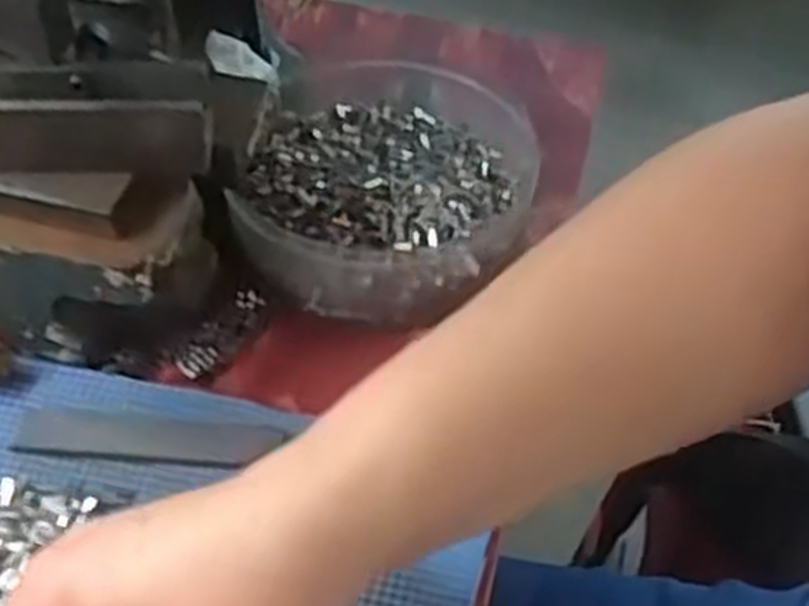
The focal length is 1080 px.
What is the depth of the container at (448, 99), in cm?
48.9
